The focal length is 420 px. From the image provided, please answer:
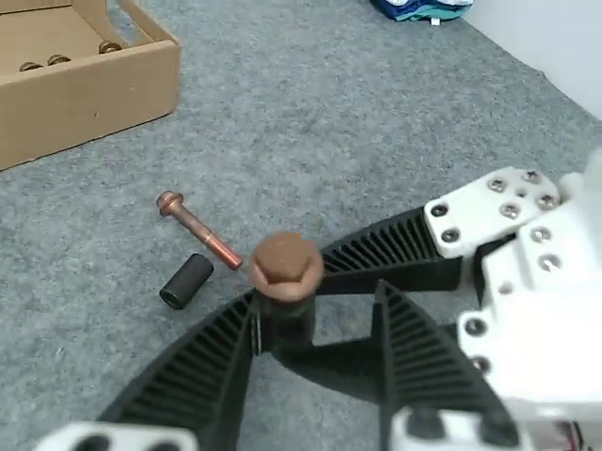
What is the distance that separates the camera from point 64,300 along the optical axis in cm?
25.5

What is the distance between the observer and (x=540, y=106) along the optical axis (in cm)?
55.9

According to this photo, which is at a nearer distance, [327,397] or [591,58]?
[327,397]

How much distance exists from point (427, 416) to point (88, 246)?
25.6cm

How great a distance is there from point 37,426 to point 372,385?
18.4cm

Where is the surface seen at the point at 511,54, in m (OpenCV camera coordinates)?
(0.318, -0.258, 0.639)

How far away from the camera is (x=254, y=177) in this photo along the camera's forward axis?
353 mm

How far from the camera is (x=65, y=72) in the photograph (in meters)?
0.276

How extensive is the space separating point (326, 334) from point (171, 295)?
104mm

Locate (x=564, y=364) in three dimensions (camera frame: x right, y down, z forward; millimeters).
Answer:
(65, 34, 104)

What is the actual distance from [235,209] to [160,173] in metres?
0.065

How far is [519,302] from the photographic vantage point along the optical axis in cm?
11.4

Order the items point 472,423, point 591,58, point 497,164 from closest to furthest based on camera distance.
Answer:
point 472,423, point 497,164, point 591,58

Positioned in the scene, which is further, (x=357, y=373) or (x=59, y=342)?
(x=59, y=342)

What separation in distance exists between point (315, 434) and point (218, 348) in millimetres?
181

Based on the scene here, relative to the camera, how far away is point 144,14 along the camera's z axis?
341mm

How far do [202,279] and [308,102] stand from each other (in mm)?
237

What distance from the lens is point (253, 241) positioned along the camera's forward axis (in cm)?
31.5

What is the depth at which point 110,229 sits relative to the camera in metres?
0.290

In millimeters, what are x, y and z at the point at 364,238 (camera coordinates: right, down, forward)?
(25, 5, 160)

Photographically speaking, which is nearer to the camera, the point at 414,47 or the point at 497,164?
the point at 497,164

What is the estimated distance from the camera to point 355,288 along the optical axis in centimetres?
15.8

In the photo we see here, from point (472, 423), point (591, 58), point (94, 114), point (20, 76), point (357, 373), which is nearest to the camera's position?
point (472, 423)
